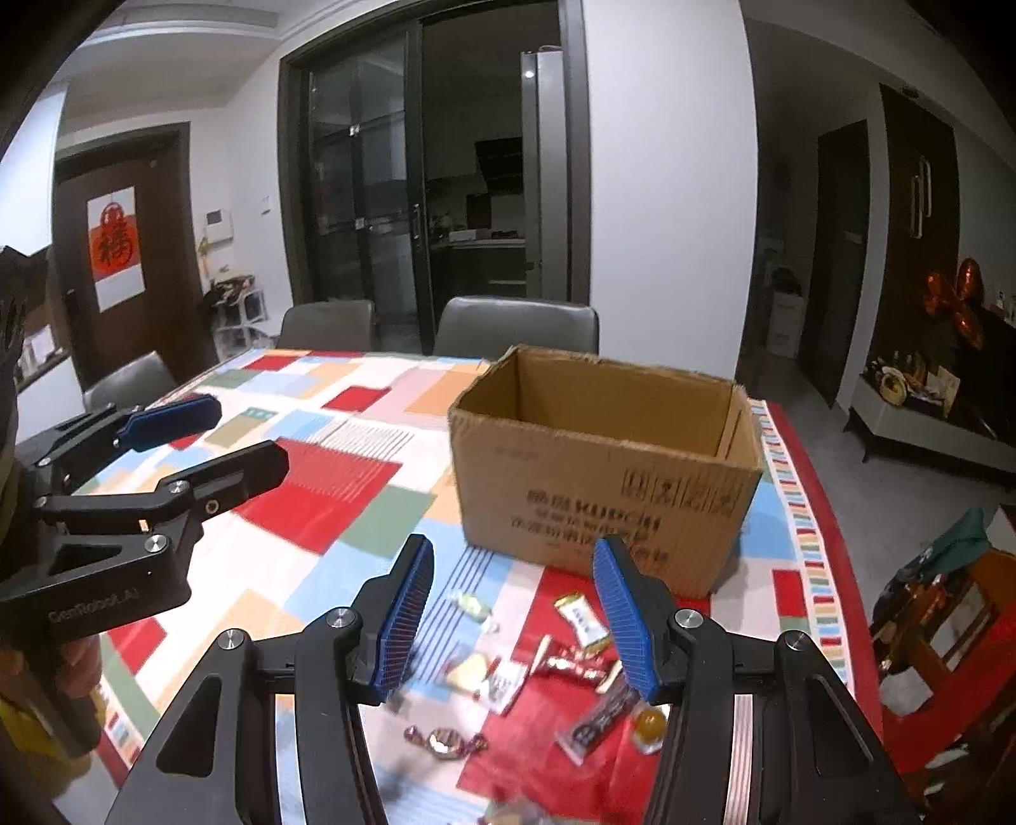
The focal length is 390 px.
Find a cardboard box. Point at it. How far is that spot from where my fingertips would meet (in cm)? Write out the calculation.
Where the fingertips would meet: pixel (516, 545), depth ≈ 12.9 cm
Cardboard box: pixel (610, 495), depth ≈ 26.8 cm
Ahead = object depth − fingertip depth = 26.8 − 12.9 = 13.9 cm
Right of the fingertips ≈ 6.7 cm
Down from the fingertips ≈ 0.5 cm
Distance = √(ahead² + right² + down²) = √(13.9² + 6.7² + 0.5²) = 15.4 cm
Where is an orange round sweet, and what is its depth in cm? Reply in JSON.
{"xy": [649, 724], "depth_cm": 20.1}
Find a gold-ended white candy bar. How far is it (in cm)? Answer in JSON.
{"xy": [581, 619], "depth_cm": 28.6}
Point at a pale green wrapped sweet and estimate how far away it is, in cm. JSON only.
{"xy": [472, 605], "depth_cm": 30.3}
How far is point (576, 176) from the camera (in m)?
1.145
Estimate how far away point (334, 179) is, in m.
1.494
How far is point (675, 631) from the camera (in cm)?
7.3
